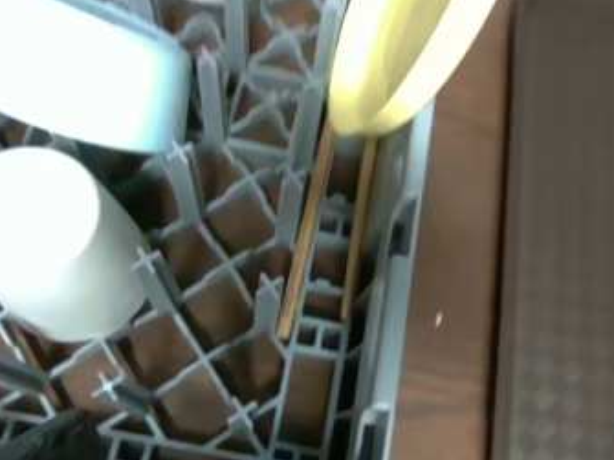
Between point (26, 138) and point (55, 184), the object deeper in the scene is point (26, 138).
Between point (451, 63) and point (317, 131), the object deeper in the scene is point (317, 131).
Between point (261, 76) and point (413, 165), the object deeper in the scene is point (261, 76).
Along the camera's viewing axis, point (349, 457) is 252mm out.
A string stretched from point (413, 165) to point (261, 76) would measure 150mm.
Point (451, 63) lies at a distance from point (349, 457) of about 171mm.
